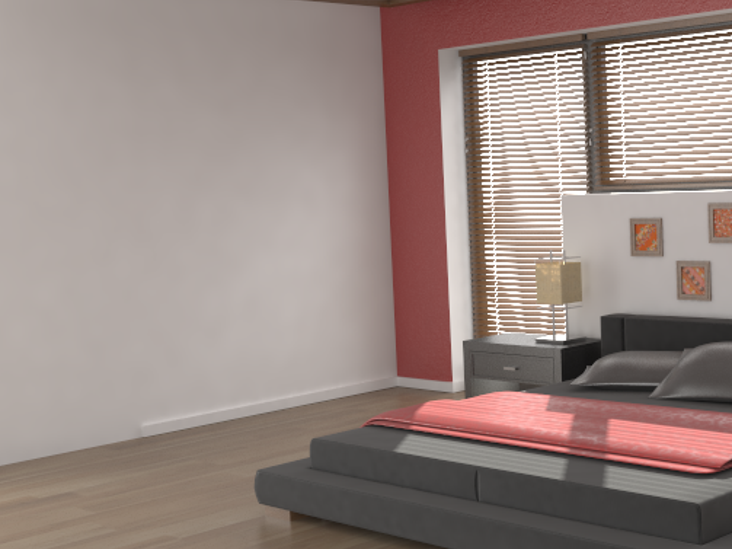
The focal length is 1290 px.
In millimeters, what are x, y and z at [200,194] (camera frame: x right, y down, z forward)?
(-922, -447, 7291)

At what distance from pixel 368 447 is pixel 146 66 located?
299 centimetres

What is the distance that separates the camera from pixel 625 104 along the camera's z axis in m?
7.05

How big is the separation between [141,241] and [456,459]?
2960 mm

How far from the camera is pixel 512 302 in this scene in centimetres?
777

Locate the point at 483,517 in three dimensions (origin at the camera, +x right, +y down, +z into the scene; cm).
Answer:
(40, 82, 432)

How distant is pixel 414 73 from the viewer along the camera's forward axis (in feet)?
26.2

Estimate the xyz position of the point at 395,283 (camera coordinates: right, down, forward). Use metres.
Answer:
(0.19, 0.06, 8.28)

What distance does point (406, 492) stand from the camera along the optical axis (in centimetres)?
471

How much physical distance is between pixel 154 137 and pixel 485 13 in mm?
2038

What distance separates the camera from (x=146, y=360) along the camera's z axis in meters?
7.08

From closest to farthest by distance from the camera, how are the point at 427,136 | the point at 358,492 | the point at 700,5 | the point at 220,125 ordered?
the point at 358,492 < the point at 700,5 < the point at 220,125 < the point at 427,136

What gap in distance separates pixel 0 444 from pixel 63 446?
1.12 feet

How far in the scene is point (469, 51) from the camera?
784 cm

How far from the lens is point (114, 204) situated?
22.7 ft

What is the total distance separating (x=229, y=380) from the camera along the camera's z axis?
24.4 ft

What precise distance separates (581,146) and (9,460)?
3.50 meters

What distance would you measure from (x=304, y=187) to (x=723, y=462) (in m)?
4.07

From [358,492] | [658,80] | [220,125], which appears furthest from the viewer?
[220,125]

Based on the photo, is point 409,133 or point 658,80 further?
point 409,133

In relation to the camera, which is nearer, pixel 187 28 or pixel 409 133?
pixel 187 28

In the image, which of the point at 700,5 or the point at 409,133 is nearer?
the point at 700,5

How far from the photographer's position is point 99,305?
6.89m
